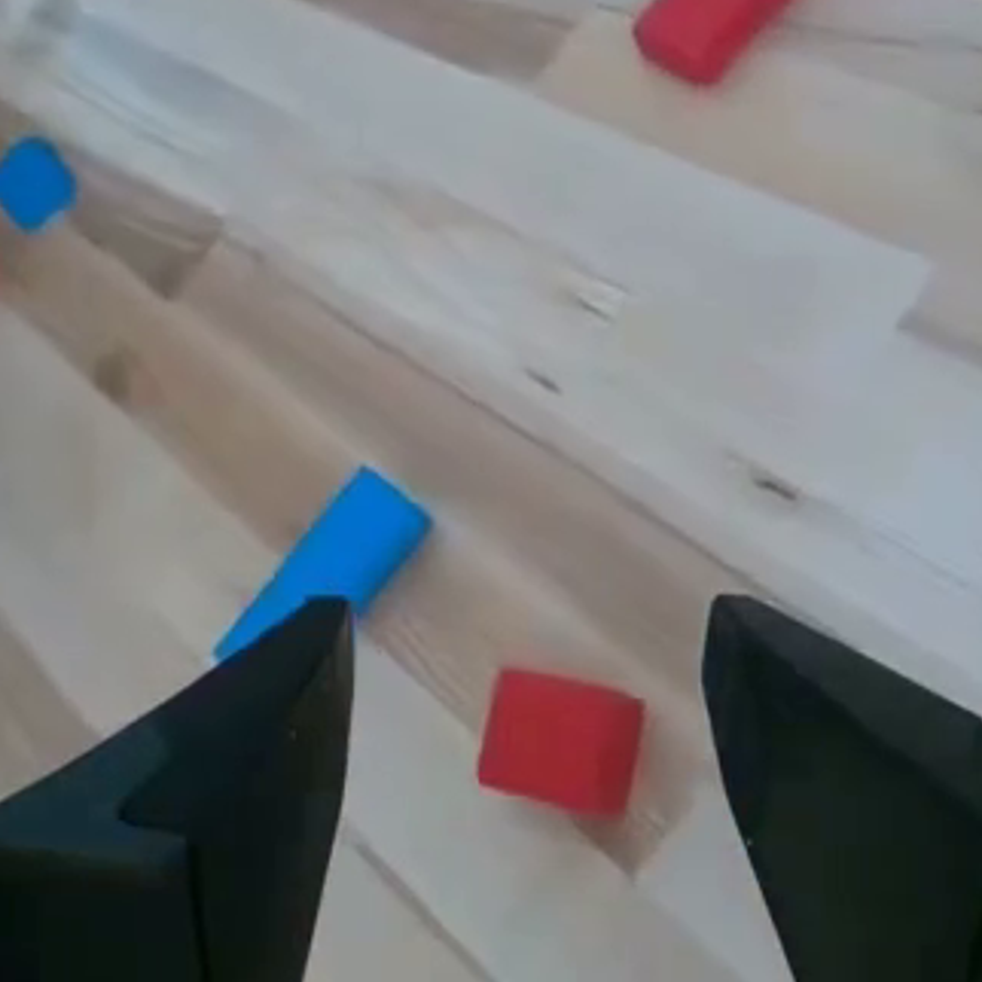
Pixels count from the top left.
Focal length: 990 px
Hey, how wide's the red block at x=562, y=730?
3.8 centimeters

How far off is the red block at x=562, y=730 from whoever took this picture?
25.4 centimeters

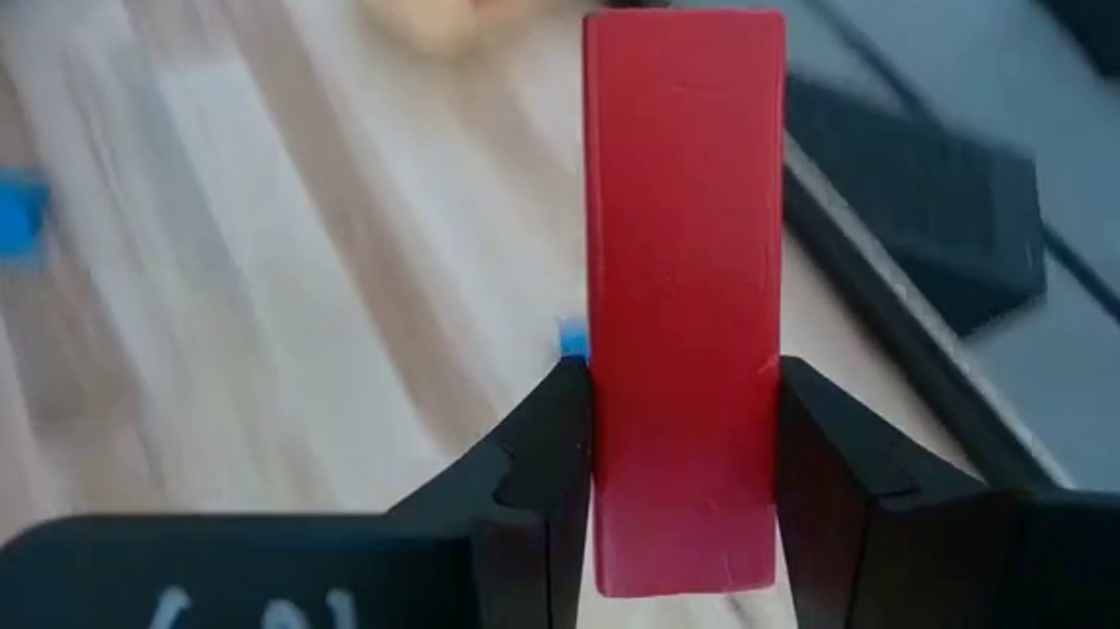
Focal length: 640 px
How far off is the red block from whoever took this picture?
9.4 centimeters

